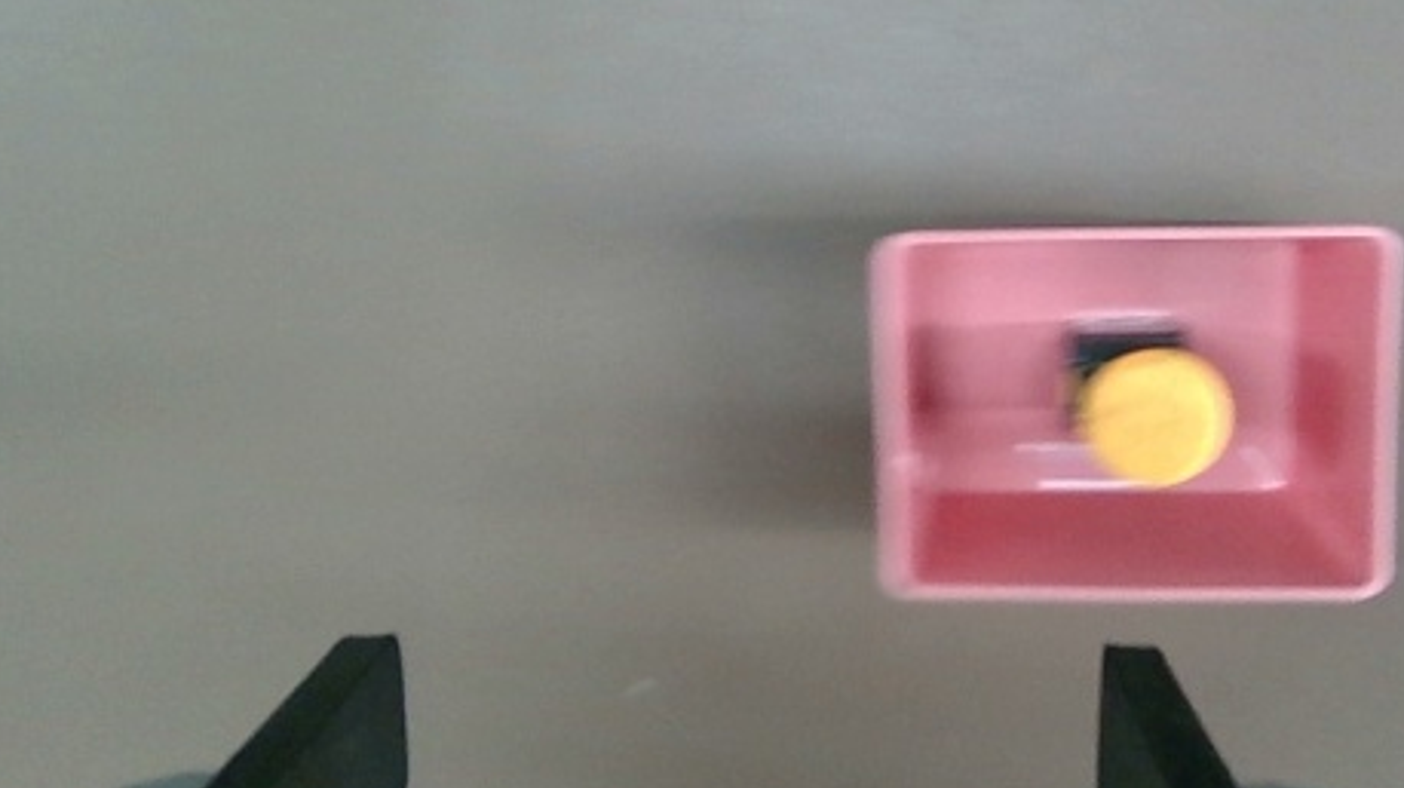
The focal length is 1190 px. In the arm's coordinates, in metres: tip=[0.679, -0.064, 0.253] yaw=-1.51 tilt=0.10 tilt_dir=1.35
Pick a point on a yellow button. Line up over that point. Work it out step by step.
Yellow button: at (1154, 415)
Going straight down, the gripper lands at: (871, 350)
Error right in the image ≈ 0.083 m
Error up in the image ≈ -0.004 m
Image right, in the arm's axes = (cos(yaw), sin(yaw)) = (cos(-1.51), sin(-1.51)) = (0.061, -0.998)
Image up, in the arm's axes = (-sin(yaw), cos(yaw)) = (0.998, 0.061)
Move = error right × image right + error up × image up = 0.083 × (0.061, -0.998) + (-0.004) × (0.998, 0.061) = (0.001, -0.083) m
Target = tip + move = (0.679, -0.064) + (0.001, -0.083) = (0.680, -0.147) m
Length of the move = √(0.001² + (-0.083)²) = 0.083 m
Lined up to begin with (within 0.02 m)? 0.083 ≥ 0.02, so no
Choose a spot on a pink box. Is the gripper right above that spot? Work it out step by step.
Pink box: at (1353, 409)
Going straight down, the gripper lands at: (871, 350)
Error right in the image ≈ 0.148 m
Error up in the image ≈ -0.010 m
Image right, in the arm's axes = (cos(yaw), sin(yaw)) = (cos(-1.51), sin(-1.51)) = (0.061, -0.998)
Image up, in the arm's axes = (-sin(yaw), cos(yaw)) = (0.998, 0.061)
Move = error right × image right + error up × image up = 0.148 × (0.061, -0.998) + (-0.010) × (0.998, 0.061) = (-0.001, -0.148) m
Target = tip + move = (0.679, -0.064) + (-0.001, -0.148) = (0.678, -0.212) m
Length of the move = √((-0.001)² + (-0.148)²) = 0.148 m
Lined up (within 0.02 m)? 0.148 ≥ 0.02, so no
